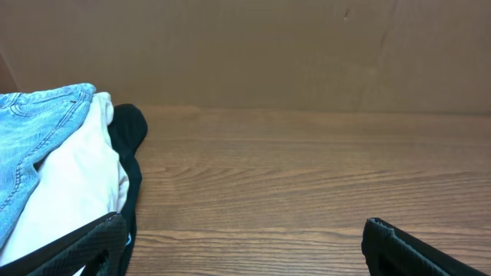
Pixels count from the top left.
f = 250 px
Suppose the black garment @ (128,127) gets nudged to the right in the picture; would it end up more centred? yes
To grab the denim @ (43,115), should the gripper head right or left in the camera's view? left
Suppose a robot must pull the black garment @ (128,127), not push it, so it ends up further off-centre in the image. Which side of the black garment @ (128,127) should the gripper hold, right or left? left
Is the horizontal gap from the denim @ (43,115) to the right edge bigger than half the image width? yes
